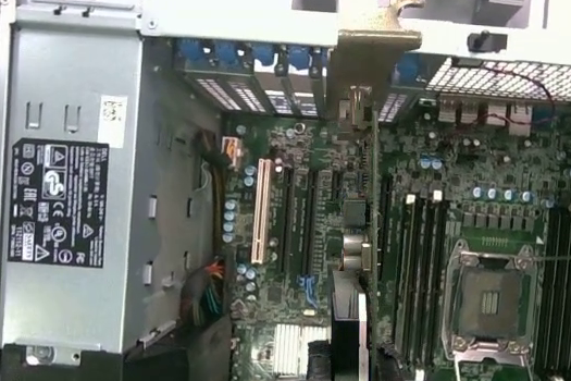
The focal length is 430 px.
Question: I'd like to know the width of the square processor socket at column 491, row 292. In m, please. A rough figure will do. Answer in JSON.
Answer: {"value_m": 0.05}

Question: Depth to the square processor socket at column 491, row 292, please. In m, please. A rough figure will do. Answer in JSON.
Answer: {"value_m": 0.36}

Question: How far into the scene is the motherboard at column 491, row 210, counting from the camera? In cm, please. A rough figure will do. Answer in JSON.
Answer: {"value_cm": 36}

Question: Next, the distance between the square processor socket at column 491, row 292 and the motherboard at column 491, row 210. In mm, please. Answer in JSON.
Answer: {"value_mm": 69}

